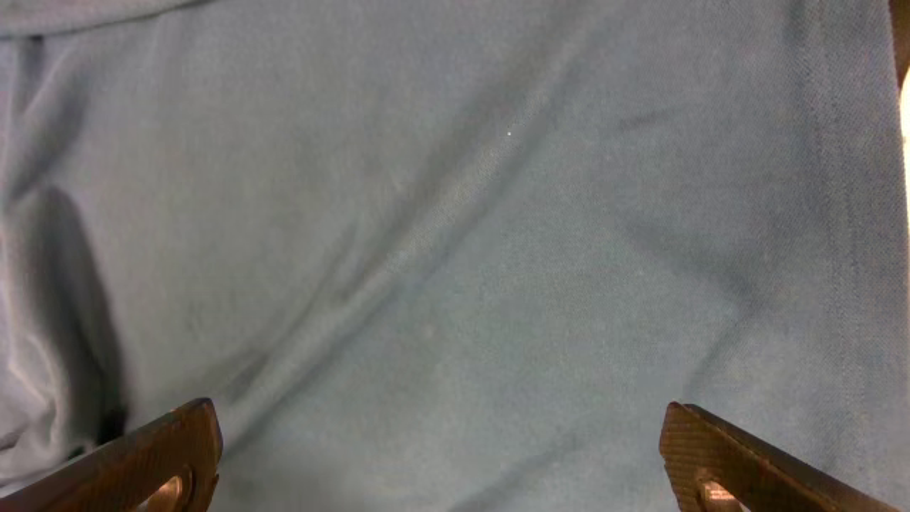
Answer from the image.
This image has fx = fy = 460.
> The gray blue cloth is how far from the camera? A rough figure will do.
230 mm
